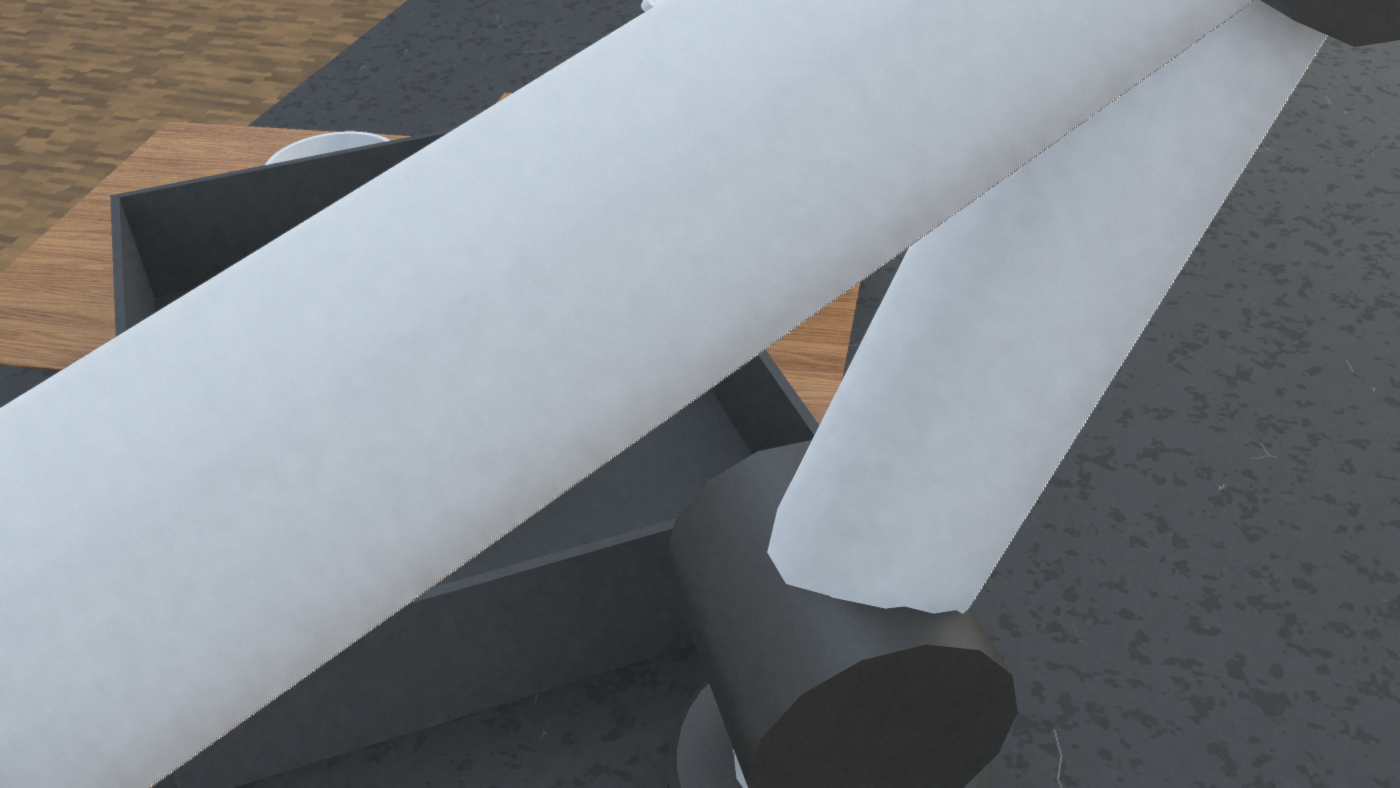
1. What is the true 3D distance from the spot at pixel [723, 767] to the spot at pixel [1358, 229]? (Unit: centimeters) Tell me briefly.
Roughly 59.7cm in a straight line.
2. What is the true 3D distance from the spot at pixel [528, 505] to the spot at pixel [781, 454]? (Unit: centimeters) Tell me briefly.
Roughly 23.3cm in a straight line.
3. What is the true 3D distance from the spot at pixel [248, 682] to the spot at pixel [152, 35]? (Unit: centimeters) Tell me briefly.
Roughly 365.5cm in a straight line.
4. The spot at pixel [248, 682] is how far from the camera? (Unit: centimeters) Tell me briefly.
23.0cm, roughly.
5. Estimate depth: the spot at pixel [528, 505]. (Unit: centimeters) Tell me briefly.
I'd estimate 24.9cm.
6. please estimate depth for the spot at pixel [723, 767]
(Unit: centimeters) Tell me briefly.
It's 50.6cm away.
